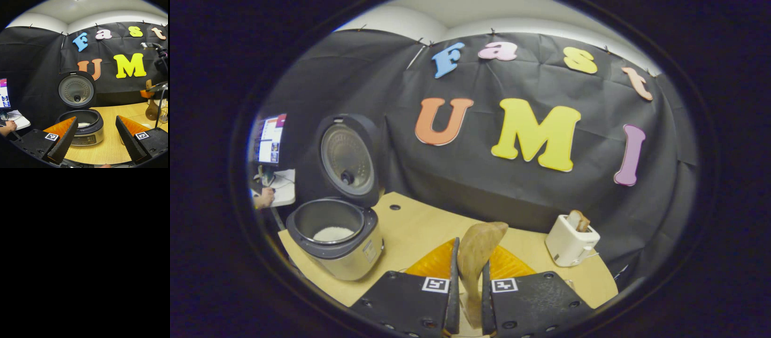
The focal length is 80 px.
the rice cooker at <86, 132>–point <99, 85> distance: 67.0 cm
the rice cooker at <86, 132> depth value: 20.7 cm
estimated depth of point <55, 115>: 91.4 cm
camera range to point <93, 93>: 42.1 cm
point <113, 103> camera distance: 78.2 cm
depth to point <153, 62>: 51.4 cm
point <99, 85> z distance from camera: 83.3 cm
